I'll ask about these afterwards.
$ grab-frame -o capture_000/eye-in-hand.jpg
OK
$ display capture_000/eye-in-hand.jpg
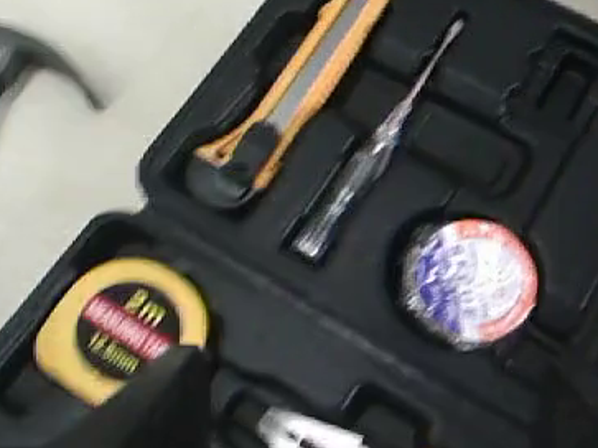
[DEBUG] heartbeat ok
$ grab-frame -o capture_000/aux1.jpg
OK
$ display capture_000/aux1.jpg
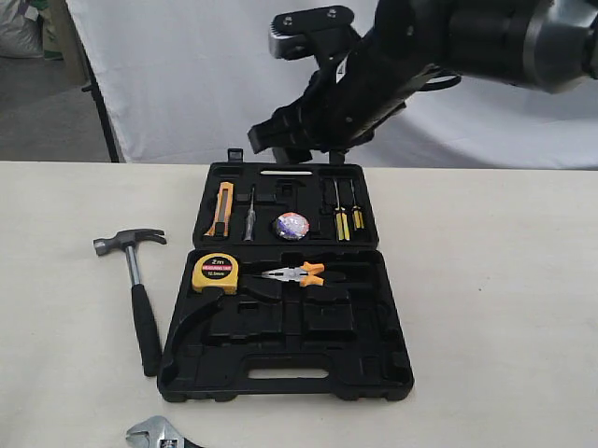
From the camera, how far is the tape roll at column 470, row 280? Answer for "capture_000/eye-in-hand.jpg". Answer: roughly 30.3 centimetres
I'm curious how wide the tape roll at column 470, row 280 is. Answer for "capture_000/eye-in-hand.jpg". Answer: roughly 4.9 centimetres
